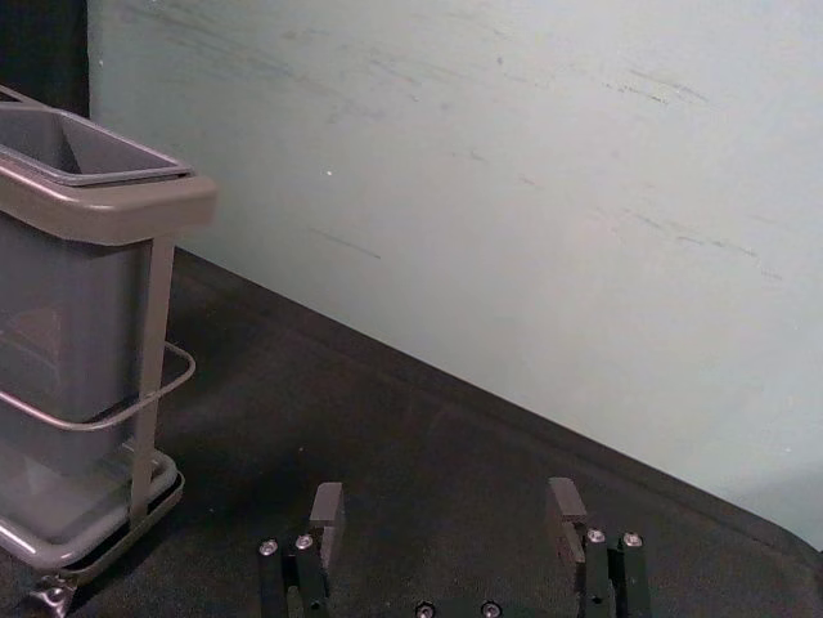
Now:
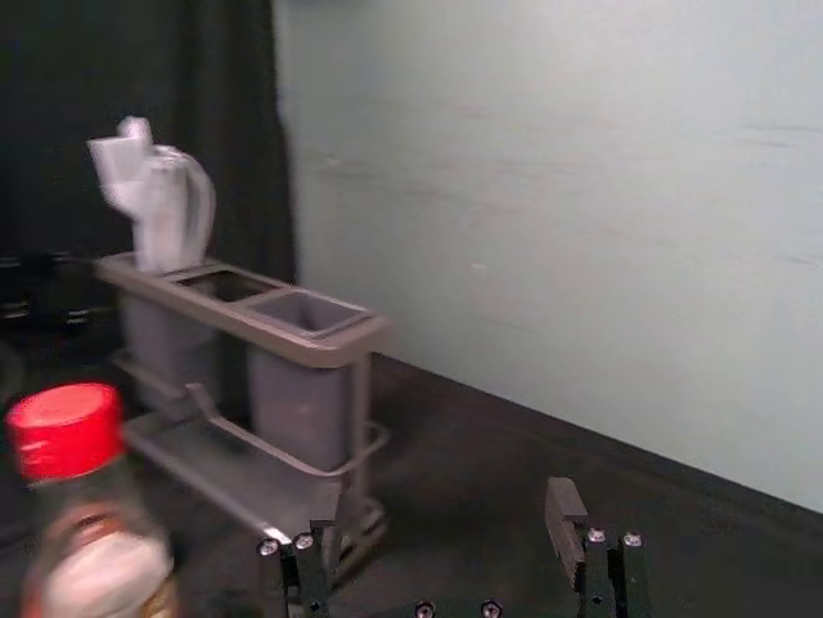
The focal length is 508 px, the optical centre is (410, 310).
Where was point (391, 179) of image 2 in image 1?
[233, 41]
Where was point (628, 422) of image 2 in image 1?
[461, 363]
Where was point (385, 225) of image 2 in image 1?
[217, 101]
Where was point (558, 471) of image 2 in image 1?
[416, 421]
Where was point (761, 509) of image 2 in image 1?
[605, 464]
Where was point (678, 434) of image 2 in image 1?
[506, 378]
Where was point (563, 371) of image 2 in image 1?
[405, 304]
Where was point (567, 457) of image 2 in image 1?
[420, 402]
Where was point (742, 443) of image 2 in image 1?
[561, 390]
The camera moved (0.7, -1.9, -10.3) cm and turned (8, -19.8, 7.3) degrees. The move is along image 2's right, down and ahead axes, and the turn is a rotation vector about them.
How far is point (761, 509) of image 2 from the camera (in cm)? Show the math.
Same point in image 1: (605, 464)
Lens distortion: small
Corrected for the turn = (605, 464) rotated by (-8, 19.8, -7.3) degrees = (902, 548)
Shift in x = 902 - 761 = 141 px
Pixels from centre = 902 - 410 = 492 px
Depth = (focal length · move right - pixels from centre · move ahead) / shift = (508 · 0.7 - 492 · (-10.3)) / 141 = (355.6 - (-5067.6)) / 141 = 5423.2 / 141 = 38.5 cm
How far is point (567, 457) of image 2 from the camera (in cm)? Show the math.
Same point in image 1: (420, 402)
Lens distortion: small
Corrected for the turn = (420, 402) rotated by (-8, 19.8, -7.3) degrees = (626, 474)
Shift in x = 626 - 567 = 59 px
Pixels from centre = 626 - 410 = 216 px
Depth = (focal length · move right - pixels from centre · move ahead) / shift = (508 · 0.7 - 216 · (-10.3)) / 59 = (355.6 - (-2224.8)) / 59 = 2580.4 / 59 = 43.7 cm
